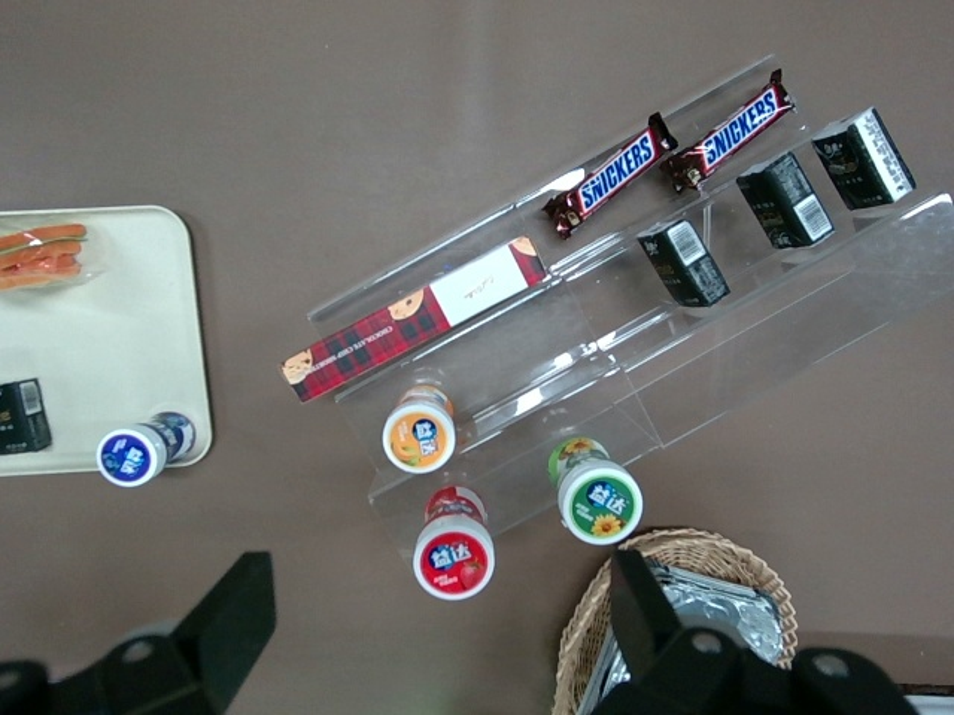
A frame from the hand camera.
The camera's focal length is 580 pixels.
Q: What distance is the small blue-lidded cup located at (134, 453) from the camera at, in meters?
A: Approx. 0.52 meters
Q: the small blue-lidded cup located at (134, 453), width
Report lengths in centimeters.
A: Approx. 5 centimeters
